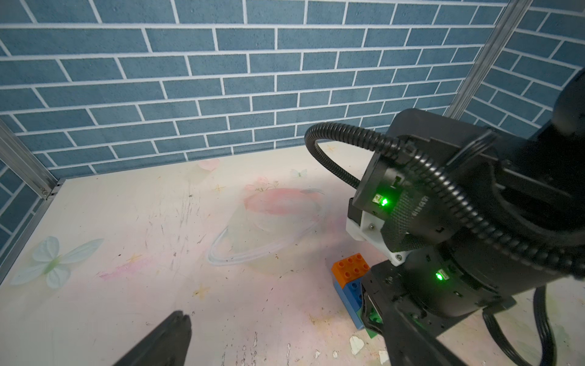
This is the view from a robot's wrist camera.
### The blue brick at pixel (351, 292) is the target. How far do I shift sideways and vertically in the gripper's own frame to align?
Right by 8.7 centimeters and down by 14.1 centimeters.

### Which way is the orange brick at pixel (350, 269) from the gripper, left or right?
Right.

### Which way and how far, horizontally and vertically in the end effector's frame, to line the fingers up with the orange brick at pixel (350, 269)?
Right by 9.3 centimeters and down by 13.2 centimeters.

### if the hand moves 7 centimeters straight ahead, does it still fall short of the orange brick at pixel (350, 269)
Yep.

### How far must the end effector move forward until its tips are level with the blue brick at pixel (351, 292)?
~12.5 centimeters.

